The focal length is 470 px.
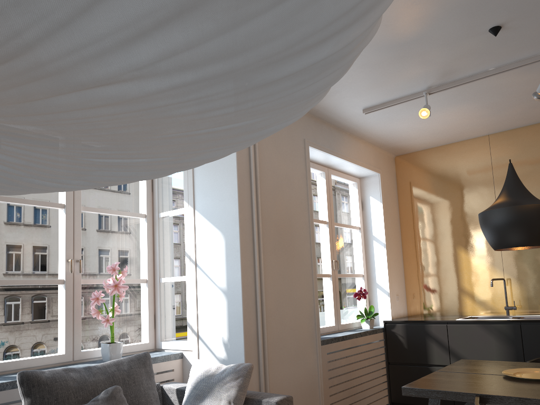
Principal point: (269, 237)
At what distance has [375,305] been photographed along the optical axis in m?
5.14

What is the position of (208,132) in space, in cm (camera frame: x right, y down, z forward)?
(-10, -16, 72)

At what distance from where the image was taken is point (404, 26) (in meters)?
2.83

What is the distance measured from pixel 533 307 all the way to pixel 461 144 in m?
1.86

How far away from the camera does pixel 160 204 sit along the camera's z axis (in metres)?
17.2

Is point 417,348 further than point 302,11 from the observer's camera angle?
Yes

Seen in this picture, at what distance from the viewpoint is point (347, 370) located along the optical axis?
417 centimetres

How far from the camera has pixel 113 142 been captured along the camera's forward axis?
691 millimetres

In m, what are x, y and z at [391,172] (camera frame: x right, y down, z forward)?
(1.42, -0.76, 5.48)

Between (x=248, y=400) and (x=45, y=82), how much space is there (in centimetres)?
238

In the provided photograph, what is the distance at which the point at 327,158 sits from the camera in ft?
14.8

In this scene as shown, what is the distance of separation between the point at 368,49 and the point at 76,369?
268cm

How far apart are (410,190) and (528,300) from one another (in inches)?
67.5

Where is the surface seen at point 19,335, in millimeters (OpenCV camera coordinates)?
(-24625, 9652, 45893)

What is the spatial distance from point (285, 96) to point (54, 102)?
1.03 feet

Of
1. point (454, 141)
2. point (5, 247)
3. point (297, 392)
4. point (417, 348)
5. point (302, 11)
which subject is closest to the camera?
point (302, 11)

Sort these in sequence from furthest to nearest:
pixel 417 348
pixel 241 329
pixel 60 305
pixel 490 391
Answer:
pixel 60 305
pixel 417 348
pixel 241 329
pixel 490 391

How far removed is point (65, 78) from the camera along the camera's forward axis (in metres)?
0.49

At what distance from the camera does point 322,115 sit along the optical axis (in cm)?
419

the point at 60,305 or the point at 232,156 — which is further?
the point at 60,305

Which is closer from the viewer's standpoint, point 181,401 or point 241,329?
point 181,401

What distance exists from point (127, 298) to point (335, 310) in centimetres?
4859

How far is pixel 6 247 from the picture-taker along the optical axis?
46.8 meters
